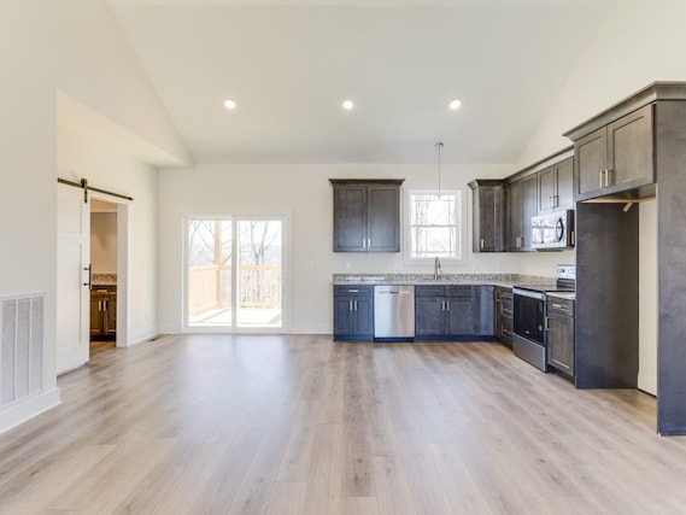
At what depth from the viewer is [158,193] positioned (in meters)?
6.38

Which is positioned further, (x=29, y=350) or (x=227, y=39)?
(x=227, y=39)

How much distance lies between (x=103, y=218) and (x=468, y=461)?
241 inches

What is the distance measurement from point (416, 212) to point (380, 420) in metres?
4.12

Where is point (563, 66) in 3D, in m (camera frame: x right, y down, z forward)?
(2.72, -2.34, 4.60)

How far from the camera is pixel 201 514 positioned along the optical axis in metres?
1.88

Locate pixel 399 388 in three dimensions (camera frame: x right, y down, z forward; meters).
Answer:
(0.56, 1.30, 3.72)

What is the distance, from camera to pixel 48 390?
3.27 m

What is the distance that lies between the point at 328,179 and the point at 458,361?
3.47 metres

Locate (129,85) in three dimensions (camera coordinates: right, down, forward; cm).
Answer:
(-249, -201, 443)

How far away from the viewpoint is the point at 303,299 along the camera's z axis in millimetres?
6297

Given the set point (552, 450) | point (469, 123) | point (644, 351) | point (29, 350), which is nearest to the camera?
point (552, 450)

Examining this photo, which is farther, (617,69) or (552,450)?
(617,69)

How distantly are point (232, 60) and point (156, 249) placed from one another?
336cm

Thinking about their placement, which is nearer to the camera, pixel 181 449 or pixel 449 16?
pixel 181 449

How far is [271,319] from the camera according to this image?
642 cm

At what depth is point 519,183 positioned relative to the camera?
5568 millimetres

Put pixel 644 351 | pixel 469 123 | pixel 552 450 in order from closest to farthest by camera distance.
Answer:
1. pixel 552 450
2. pixel 644 351
3. pixel 469 123

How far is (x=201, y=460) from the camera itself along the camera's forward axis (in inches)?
94.4

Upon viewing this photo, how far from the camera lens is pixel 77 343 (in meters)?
4.58

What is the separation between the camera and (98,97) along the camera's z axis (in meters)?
3.86

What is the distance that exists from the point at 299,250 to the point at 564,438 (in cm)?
453

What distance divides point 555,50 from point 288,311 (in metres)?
5.12
